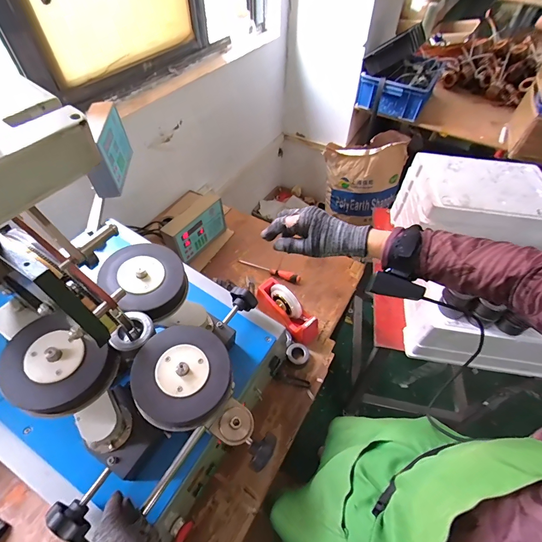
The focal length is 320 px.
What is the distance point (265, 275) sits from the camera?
42.21 inches

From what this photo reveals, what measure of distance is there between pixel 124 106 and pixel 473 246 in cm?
104.6

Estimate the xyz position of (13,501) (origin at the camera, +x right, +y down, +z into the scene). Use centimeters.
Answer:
(-56.1, 50.2, 70.3)

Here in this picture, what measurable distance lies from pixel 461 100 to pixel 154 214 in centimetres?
159.8

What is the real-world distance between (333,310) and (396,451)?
0.58 meters

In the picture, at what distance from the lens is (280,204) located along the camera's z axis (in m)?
1.95

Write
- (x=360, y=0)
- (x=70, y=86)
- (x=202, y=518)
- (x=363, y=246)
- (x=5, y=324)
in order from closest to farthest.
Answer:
(x=363, y=246)
(x=5, y=324)
(x=202, y=518)
(x=70, y=86)
(x=360, y=0)

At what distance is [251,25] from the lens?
4.105 feet

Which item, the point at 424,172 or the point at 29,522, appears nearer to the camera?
the point at 29,522

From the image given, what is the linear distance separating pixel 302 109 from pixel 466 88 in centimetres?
80.8

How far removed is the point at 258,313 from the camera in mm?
752

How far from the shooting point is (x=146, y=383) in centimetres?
42.9

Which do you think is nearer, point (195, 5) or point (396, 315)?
point (396, 315)

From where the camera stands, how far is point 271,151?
6.157 feet

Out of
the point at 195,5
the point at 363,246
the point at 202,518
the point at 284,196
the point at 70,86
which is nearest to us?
the point at 363,246

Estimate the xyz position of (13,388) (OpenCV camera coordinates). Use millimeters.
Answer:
(-325, 148, 407)

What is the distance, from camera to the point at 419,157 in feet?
3.32

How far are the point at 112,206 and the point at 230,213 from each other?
400mm

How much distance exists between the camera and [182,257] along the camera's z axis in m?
1.05

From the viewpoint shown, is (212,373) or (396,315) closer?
(212,373)

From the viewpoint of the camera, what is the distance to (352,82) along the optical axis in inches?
57.81

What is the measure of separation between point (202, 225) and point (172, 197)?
12.70 inches

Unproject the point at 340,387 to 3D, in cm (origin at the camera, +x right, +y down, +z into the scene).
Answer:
(31.5, 52.8, 146.6)
